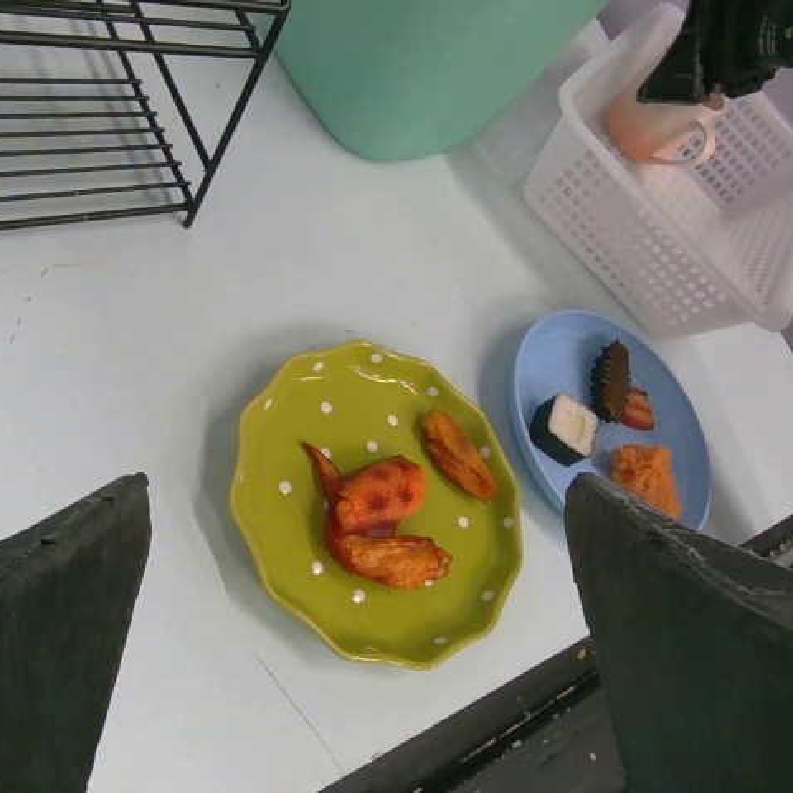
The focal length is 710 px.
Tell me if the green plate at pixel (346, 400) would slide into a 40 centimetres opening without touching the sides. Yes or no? yes
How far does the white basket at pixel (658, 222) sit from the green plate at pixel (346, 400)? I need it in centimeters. I'd say 28.7 centimetres.
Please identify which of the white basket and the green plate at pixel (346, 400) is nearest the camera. The green plate is nearer the lens.
